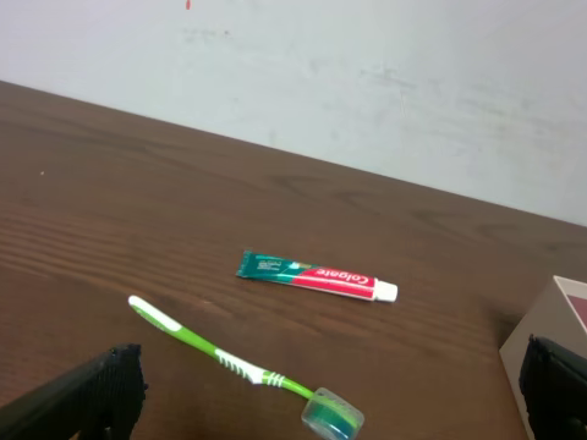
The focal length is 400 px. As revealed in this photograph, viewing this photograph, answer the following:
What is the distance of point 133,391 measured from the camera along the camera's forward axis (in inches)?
3.73

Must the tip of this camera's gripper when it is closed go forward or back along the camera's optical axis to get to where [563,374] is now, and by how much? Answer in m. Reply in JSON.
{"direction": "back", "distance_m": 0.020}

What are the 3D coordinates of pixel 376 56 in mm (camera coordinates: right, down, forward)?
(112, -222, 531)

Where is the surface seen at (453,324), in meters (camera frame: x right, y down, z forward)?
(0.151, 0.099, 0.364)

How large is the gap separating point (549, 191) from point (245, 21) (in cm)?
52.2

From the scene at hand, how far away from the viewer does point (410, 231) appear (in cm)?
49.3

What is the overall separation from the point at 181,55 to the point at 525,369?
0.585m

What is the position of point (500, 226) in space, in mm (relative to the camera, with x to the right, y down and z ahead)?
(302, 10, 554)

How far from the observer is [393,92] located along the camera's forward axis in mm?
553

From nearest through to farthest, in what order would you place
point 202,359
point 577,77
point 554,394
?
point 554,394 → point 202,359 → point 577,77

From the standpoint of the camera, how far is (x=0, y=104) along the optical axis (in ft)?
1.835

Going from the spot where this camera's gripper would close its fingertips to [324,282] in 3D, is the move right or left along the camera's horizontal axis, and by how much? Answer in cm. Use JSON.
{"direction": "right", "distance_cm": 2.2}

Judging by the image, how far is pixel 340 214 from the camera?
1.622ft

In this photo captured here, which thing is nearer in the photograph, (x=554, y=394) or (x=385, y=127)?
(x=554, y=394)

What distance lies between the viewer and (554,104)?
1.739 feet

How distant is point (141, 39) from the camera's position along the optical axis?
0.564 meters

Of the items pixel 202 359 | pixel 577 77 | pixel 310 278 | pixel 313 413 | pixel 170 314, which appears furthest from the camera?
pixel 577 77

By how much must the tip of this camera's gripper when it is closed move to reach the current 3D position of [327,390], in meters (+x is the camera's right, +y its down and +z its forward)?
(0.017, 0.083, 0.174)

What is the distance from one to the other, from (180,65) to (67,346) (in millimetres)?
426

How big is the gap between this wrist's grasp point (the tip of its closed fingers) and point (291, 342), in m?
0.227

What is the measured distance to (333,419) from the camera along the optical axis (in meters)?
0.249

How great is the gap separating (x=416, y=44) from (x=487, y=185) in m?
0.246

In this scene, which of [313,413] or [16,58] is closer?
[313,413]

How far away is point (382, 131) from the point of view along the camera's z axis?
0.583 meters

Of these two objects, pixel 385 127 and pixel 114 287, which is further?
pixel 385 127

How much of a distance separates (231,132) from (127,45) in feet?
0.595

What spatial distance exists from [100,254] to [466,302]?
1.153 ft
